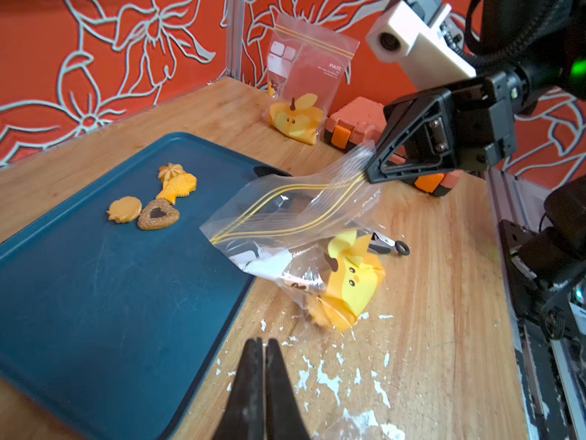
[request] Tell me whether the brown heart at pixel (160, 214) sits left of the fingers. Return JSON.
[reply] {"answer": true}
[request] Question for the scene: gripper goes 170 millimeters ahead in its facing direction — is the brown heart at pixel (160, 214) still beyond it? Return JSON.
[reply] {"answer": true}
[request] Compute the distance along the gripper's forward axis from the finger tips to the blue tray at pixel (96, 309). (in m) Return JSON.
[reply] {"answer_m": 0.123}
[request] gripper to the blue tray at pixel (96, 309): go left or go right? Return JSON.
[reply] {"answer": "left"}
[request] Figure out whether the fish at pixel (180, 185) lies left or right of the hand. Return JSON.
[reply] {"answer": "left"}
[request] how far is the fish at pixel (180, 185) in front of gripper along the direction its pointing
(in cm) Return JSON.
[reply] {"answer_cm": 28.6}
